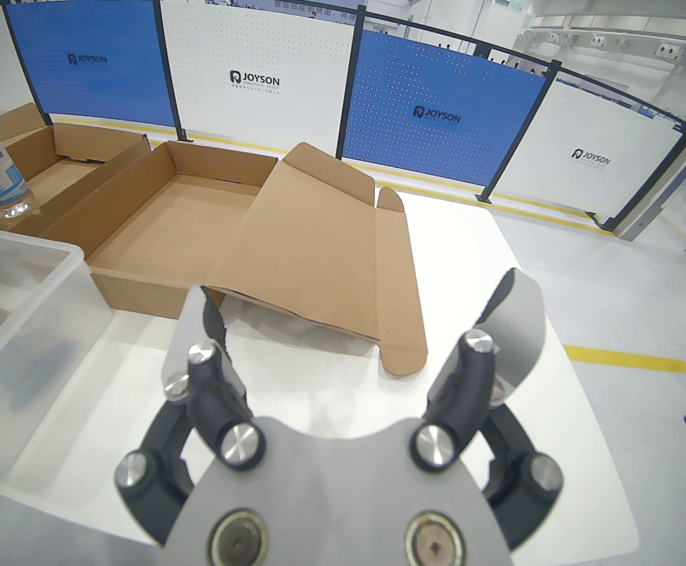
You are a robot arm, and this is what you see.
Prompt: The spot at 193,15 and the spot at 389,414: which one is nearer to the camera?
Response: spot at 389,414

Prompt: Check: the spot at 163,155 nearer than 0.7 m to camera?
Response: yes

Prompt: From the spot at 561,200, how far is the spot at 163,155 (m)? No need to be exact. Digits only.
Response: 3.18

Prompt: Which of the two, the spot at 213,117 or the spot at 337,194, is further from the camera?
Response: spot at 213,117

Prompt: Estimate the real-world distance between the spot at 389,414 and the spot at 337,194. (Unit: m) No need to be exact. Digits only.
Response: 0.37

